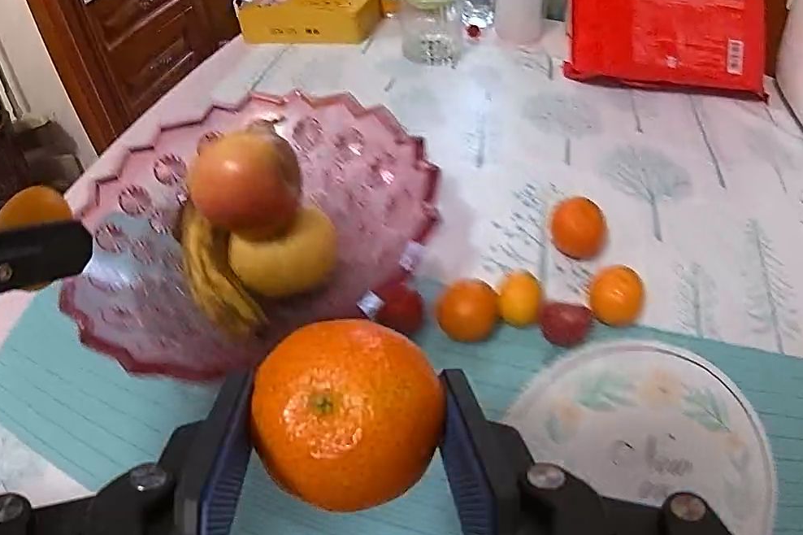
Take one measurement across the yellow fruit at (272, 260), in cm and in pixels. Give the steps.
Actual size ≈ 6.9 cm
Opposite edges: (234, 274), (335, 238)
Size in the image = sqrt((335 - 234)^2 + (274 - 238)^2) = 107 px
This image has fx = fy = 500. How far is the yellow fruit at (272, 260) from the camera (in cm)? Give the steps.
Depth = focal length * actual size / size in the image = 500 * 6.9 / 107 = 32.2 cm
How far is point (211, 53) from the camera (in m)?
1.673
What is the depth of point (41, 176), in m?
1.349
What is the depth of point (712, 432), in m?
0.240
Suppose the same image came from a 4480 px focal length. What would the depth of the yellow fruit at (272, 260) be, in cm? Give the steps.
Depth = focal length * actual size / size in the image = 4480 * 6.9 / 107 = 288.9 cm
